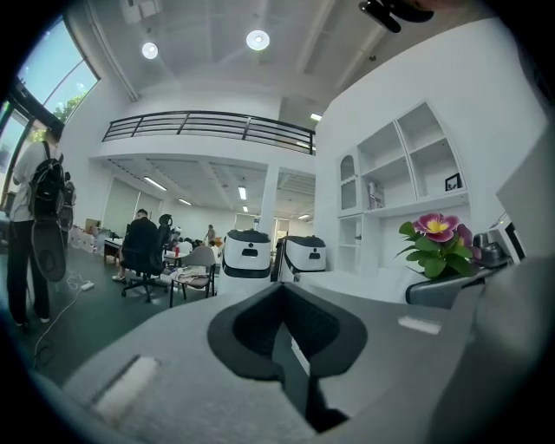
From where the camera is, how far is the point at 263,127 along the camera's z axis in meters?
2.645

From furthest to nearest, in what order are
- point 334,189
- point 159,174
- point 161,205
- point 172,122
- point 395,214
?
point 161,205 > point 159,174 > point 172,122 > point 334,189 > point 395,214

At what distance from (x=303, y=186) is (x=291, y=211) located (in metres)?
1.248

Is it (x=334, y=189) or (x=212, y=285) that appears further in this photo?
(x=334, y=189)

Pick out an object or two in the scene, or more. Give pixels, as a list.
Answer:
- flowers [438, 243]

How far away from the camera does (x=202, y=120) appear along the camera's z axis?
2372 mm

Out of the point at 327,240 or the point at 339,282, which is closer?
the point at 339,282

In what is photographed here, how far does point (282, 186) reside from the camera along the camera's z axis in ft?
11.688

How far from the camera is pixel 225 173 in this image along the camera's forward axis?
3230 mm

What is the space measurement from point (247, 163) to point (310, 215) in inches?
122.76

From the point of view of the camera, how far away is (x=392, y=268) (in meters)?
0.835

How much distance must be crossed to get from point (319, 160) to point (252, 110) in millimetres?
2292

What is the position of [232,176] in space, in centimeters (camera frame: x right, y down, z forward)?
(-126.5, -120.7, 339.4)

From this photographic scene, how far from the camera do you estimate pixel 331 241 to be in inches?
68.80

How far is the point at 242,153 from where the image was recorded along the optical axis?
229.9 cm

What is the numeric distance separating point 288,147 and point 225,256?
2.596 metres

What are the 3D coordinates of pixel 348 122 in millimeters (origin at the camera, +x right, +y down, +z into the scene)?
(1021, -1441, 1534)

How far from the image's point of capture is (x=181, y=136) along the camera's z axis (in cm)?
204.9
